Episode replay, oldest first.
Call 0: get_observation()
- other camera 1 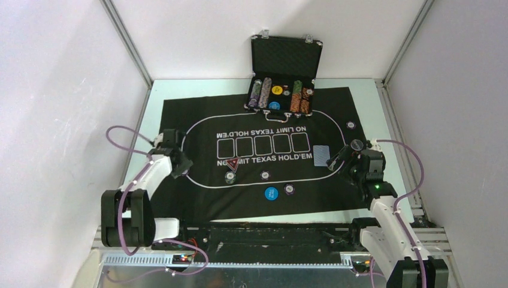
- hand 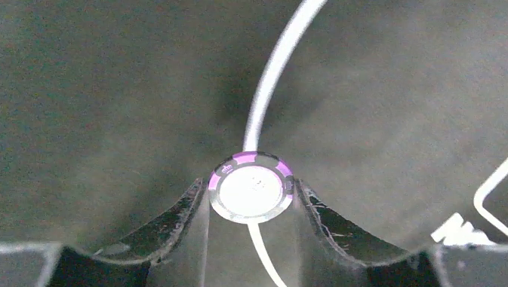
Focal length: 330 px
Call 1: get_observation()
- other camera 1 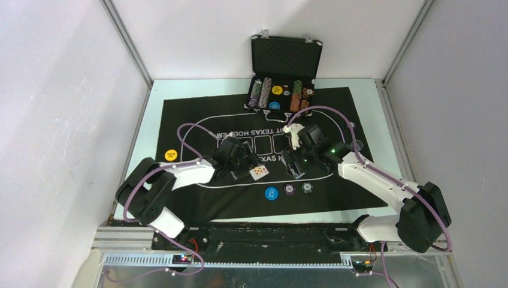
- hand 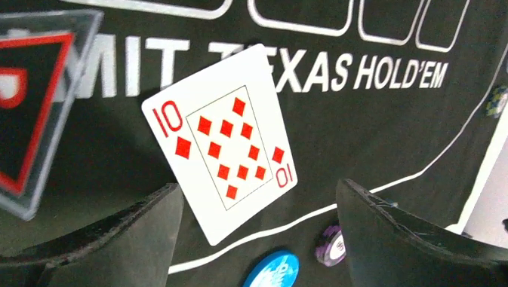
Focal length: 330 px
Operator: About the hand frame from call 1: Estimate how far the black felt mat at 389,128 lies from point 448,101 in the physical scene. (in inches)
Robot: The straight-line distance between point 448,101 and the black felt mat at 389,128 is 4.2 inches.
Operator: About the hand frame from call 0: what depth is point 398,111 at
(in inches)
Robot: Seen from the camera, point 398,111 lies at a depth of 6.7 inches.
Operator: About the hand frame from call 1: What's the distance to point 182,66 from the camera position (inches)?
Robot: Point 182,66 is at a depth of 5.2 inches.
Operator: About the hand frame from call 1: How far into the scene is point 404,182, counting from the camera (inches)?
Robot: Along the camera's viewing axis, point 404,182 is 12.9 inches out.
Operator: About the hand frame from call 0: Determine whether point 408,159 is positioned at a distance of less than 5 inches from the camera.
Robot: no
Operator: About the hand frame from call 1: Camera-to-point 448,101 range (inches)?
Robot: Point 448,101 has a depth from the camera of 12.6 inches.
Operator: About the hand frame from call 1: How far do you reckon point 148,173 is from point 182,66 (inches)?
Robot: The distance of point 148,173 from point 182,66 is about 1.9 inches.
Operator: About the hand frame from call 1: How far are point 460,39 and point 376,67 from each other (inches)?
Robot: Going straight from point 460,39 to point 376,67 covers 5.0 inches.
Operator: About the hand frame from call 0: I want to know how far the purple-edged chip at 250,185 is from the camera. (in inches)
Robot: The purple-edged chip at 250,185 appears at a camera distance of 5.7 inches.
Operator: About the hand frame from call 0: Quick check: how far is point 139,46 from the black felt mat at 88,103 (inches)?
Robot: Point 139,46 and the black felt mat at 88,103 are 1.5 inches apart.
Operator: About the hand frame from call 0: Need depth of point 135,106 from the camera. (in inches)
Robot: The distance from the camera to point 135,106 is 6.2 inches.
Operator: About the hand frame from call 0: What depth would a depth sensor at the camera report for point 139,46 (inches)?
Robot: The distance between the lens and point 139,46 is 5.8 inches.
